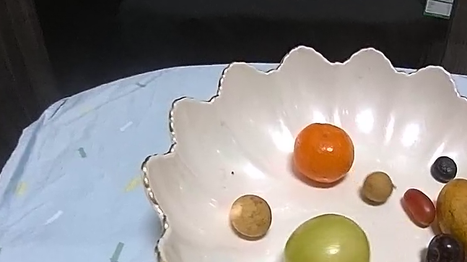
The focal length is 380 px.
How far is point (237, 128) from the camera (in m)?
0.280
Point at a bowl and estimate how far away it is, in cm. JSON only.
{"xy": [220, 136], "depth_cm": 27.0}
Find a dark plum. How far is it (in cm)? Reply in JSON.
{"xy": [445, 256], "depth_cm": 20.8}
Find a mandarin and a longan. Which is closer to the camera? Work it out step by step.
Mandarin: pixel (322, 153), depth ≈ 26.1 cm
Longan: pixel (249, 217), depth ≈ 23.3 cm
Compare the depths: 23.3 < 26.1
Closer to the camera: longan
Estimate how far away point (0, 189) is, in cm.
27.4
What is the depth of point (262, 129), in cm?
29.1
